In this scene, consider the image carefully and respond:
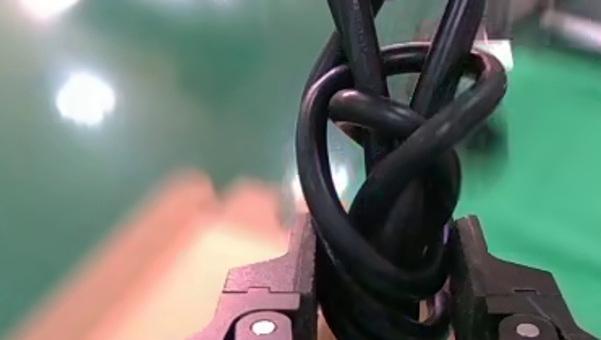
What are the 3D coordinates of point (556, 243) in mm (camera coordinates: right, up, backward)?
(241, -69, -643)

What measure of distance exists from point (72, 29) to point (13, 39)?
6.8 cm

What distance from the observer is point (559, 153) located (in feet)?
2.394

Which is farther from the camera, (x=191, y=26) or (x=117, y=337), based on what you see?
(x=191, y=26)

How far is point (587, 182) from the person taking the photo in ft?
2.293

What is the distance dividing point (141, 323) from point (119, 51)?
384 millimetres

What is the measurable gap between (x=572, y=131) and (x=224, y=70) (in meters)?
0.396

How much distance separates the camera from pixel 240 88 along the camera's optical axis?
0.810 meters

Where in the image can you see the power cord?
(387, 164)

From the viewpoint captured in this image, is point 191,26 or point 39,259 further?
point 191,26

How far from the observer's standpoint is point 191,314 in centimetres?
60.2

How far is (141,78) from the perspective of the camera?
0.826 meters

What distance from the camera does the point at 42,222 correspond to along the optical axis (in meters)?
0.682

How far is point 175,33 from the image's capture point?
2.898 ft

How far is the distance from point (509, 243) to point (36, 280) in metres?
0.431

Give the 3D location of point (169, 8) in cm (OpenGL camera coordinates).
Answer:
(-16.2, 20.0, -92.0)

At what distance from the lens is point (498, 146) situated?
73.5 cm
